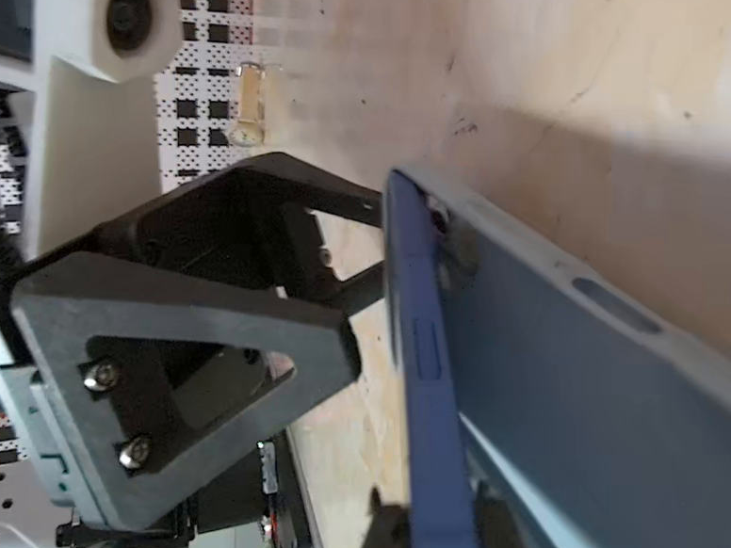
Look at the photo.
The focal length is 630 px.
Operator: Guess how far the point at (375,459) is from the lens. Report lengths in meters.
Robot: About 0.303 m from the camera.
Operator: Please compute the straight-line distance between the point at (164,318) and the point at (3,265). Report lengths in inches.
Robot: Looks like 2.6 in.
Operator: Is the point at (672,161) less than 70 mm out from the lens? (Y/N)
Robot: N.
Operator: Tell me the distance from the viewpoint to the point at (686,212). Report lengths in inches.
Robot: 4.1 in or so.
